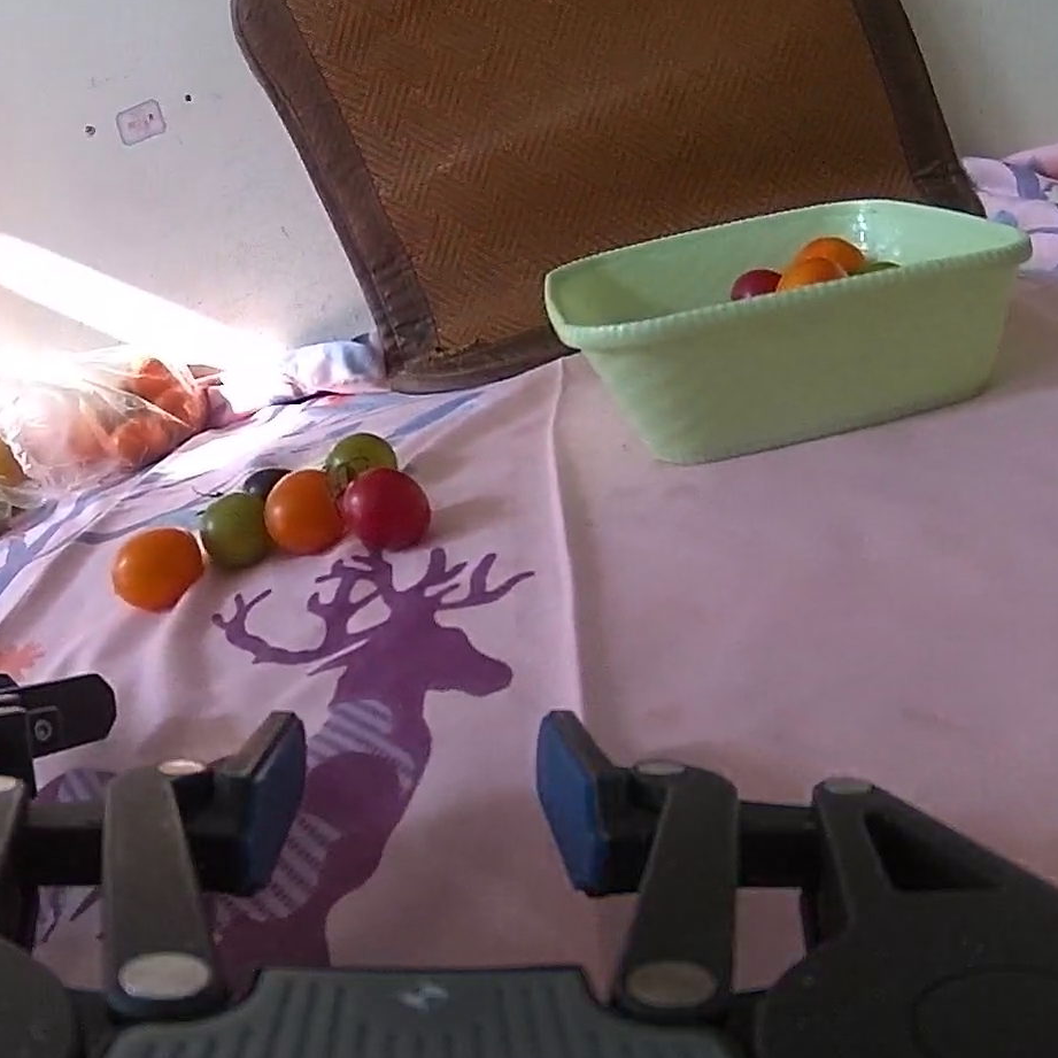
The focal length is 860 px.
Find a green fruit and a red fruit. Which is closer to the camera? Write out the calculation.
Green fruit: at (236, 541), depth ≈ 31.1 cm
Red fruit: at (381, 504), depth ≈ 28.2 cm
Depths: 28.2 < 31.1
Closer: red fruit
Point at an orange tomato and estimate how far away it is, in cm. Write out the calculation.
Position in the image: (306, 520)
Opposite edges: (285, 477), (317, 552)
Span in pixels = √((317 - 285)² + (552 - 477)²) = 82 px
Physical span ≈ 3.0 cm
Depth = focal length × physical span / span in pixels = 860 × 3.0 / 82 = 31.5 cm
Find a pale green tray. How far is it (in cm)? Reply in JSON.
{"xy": [713, 375], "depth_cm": 24.8}
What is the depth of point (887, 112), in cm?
41.7
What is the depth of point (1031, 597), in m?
0.16
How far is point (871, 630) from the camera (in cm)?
17.5
